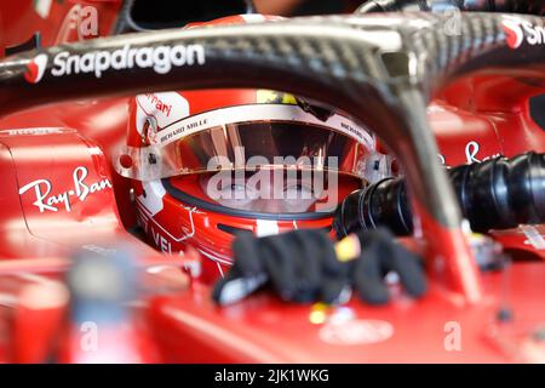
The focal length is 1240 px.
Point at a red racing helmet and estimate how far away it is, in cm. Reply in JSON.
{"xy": [239, 166], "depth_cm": 119.8}
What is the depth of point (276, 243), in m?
0.823
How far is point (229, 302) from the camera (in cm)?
83.4
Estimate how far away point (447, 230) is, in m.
0.836
